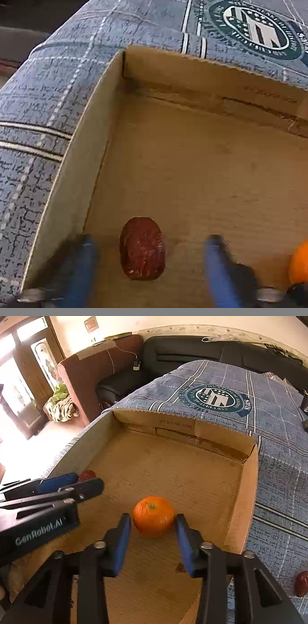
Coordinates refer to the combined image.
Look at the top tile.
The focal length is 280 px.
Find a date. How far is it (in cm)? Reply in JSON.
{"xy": [143, 254], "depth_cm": 11.7}
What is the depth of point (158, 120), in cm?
17.6
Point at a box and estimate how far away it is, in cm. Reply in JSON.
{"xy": [242, 172], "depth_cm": 16.5}
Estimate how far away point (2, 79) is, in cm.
116.5
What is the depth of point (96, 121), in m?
0.139
